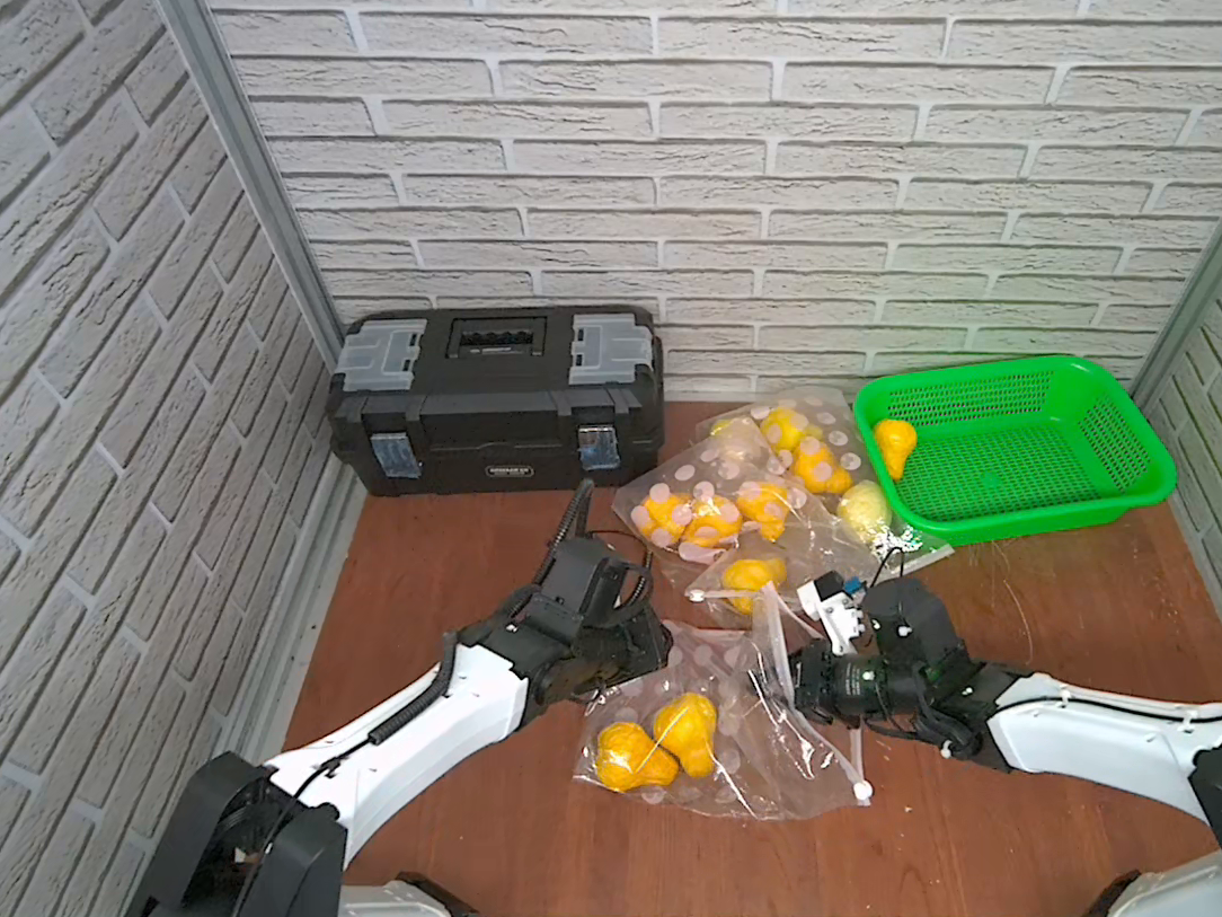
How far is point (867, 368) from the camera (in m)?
1.232
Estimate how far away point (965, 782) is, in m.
0.879
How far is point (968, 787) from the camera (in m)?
0.870
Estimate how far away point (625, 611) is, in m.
0.747
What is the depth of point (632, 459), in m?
1.050
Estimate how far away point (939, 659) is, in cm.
69.2
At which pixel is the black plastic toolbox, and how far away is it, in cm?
(499, 398), 98.4 cm
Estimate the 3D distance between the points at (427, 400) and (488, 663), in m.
0.486
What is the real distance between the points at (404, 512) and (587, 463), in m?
0.270
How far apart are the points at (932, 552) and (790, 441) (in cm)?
24.0
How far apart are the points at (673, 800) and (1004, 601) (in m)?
0.474
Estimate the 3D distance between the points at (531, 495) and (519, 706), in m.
0.543
